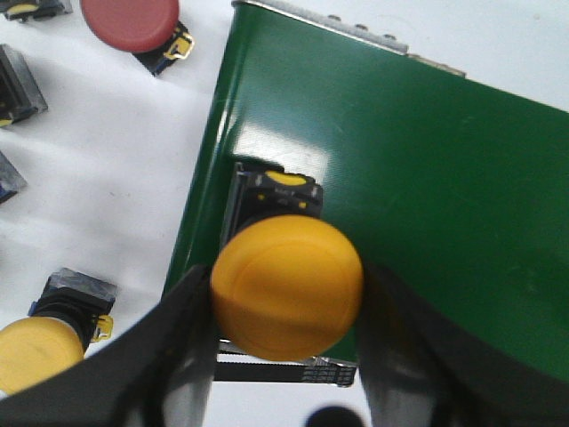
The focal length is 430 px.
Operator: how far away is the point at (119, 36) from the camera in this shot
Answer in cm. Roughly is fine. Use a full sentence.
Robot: The range from the camera to the point at (119, 36) is 18 centimetres.
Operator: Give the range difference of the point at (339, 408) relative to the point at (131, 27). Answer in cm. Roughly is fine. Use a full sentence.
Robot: In this image, the point at (339, 408) is behind the point at (131, 27) by roughly 12 centimetres.
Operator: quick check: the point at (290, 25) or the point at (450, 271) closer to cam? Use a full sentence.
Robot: Comparing how far the point at (290, 25) and the point at (450, 271) are from the camera, the nearer is the point at (290, 25).
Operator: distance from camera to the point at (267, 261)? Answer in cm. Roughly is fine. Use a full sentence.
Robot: The camera depth at the point at (267, 261) is 11 centimetres.
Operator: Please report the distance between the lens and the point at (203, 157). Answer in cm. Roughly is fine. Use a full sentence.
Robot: The z-distance from the camera to the point at (203, 157) is 20 centimetres.
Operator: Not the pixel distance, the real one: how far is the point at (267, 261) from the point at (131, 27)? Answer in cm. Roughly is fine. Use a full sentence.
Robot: Going straight from the point at (267, 261) to the point at (131, 27) covers 12 centimetres.
